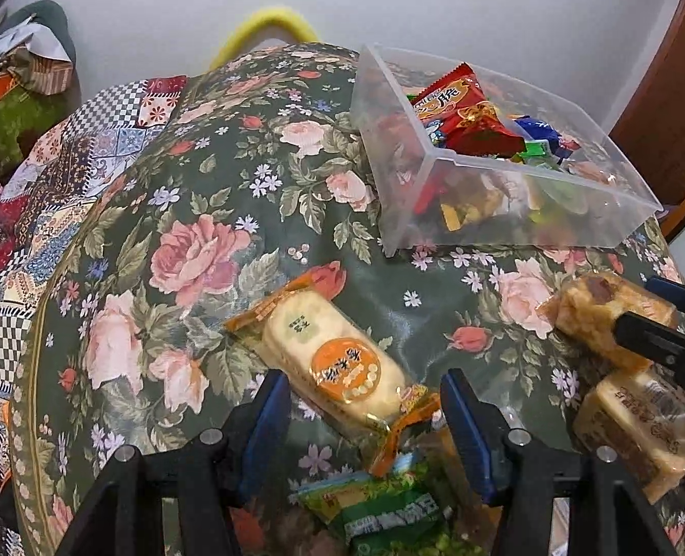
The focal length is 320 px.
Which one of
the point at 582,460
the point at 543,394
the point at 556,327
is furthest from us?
the point at 556,327

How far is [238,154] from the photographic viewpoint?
0.211 metres

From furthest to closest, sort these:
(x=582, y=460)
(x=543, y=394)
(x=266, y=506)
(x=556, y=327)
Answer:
(x=556, y=327), (x=543, y=394), (x=266, y=506), (x=582, y=460)

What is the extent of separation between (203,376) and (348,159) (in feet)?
0.560

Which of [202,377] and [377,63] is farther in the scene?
[377,63]

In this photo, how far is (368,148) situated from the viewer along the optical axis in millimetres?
207

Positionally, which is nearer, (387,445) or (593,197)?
(387,445)

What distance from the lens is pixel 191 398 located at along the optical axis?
13.6 cm

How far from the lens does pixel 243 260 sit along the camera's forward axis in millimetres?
175

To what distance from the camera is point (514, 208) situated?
0.155 meters

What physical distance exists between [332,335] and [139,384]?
108mm

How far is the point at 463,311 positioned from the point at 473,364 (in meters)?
0.031

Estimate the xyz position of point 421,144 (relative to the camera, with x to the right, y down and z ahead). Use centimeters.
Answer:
(3.3, -5.8, 12.4)

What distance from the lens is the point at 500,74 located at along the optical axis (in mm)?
218

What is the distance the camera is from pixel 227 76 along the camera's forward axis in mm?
360

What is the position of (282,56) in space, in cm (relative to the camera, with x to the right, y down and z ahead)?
(-9.4, -32.6, 37.3)

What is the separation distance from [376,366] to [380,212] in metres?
0.102

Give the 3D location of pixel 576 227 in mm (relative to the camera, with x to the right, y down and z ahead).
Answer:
(166, -39, 179)

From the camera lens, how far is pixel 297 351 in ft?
0.441

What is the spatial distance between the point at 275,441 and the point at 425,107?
213 mm

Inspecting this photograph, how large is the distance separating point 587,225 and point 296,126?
239 millimetres

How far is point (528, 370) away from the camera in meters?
0.142

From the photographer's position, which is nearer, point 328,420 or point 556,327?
point 328,420
